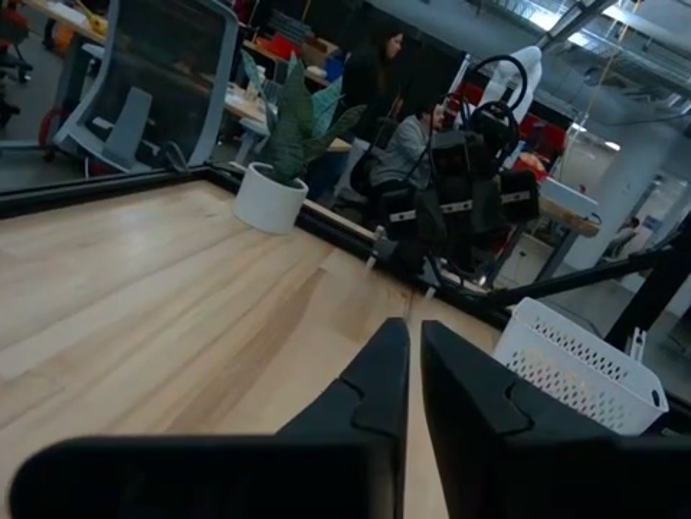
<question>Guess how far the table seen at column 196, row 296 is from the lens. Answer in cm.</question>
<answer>45 cm.</answer>
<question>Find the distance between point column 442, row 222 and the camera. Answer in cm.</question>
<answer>55 cm.</answer>
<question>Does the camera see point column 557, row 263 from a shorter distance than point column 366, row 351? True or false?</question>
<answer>False.</answer>
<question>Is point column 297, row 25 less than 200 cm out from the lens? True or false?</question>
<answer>False.</answer>
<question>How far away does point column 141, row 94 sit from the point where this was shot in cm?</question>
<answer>166 cm.</answer>
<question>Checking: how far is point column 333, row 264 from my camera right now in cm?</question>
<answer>68 cm.</answer>
